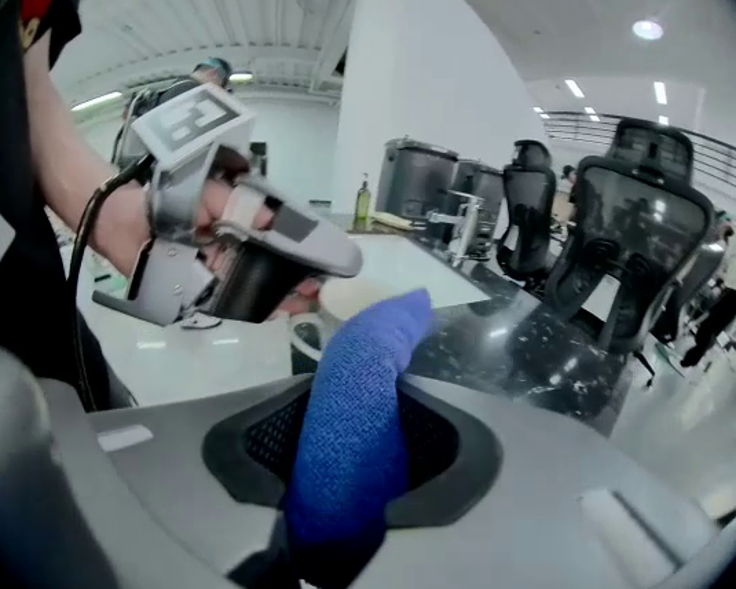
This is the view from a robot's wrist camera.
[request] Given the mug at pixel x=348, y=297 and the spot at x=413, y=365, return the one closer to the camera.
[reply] the mug at pixel x=348, y=297
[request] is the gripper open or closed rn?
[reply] I can't tell for sure, since only one blue finger is clearly visible.
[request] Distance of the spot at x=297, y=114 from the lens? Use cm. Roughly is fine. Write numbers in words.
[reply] three hundred seven centimetres
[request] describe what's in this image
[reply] A wrist-camera view of a blue textured gripper finger by a pale mug at a dark speckled counter, with a person holding another handheld device on the left and black mesh office chairs in the background.
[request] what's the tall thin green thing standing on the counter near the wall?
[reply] It looks like a green bottle with a pump top.
